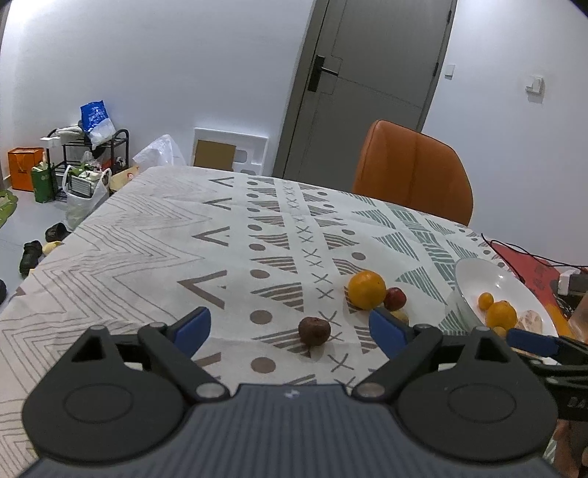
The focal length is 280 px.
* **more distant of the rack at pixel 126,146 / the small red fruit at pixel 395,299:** The rack.
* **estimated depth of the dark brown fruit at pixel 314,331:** 209 millimeters.
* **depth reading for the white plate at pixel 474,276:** 333 millimeters.
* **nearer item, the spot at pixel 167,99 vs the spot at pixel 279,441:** The spot at pixel 279,441.
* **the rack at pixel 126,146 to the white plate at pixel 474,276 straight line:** 1914 millimeters.
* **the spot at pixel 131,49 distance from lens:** 1157 millimeters.
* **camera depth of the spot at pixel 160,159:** 1383 millimeters.
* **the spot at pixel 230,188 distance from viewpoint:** 428 millimeters.
